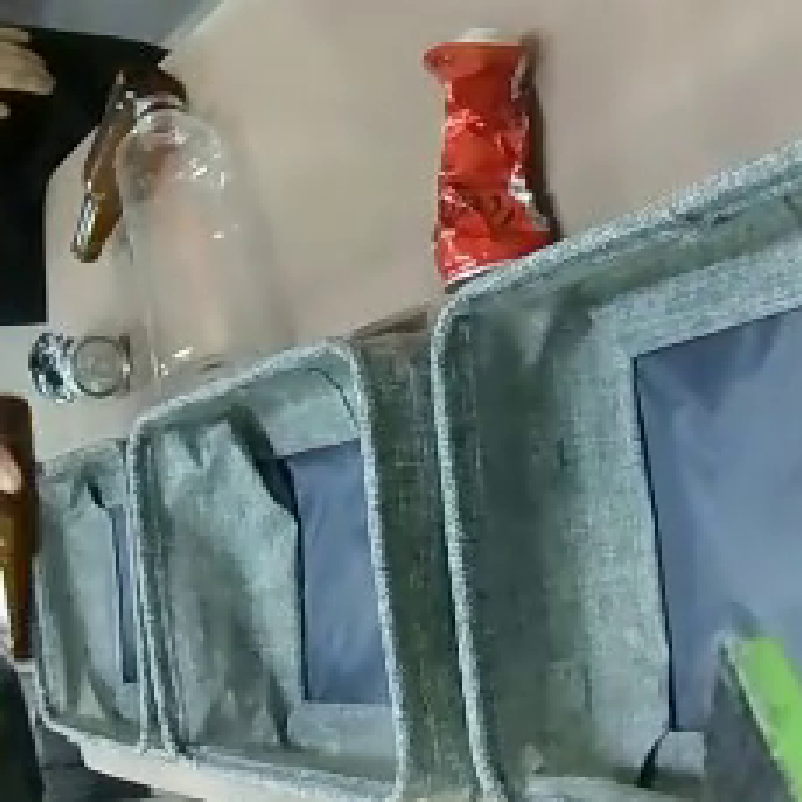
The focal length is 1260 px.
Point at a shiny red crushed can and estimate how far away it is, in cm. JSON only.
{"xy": [495, 218], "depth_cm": 58.9}
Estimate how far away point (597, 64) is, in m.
0.57
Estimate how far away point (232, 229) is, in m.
0.90
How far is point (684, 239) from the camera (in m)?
0.46
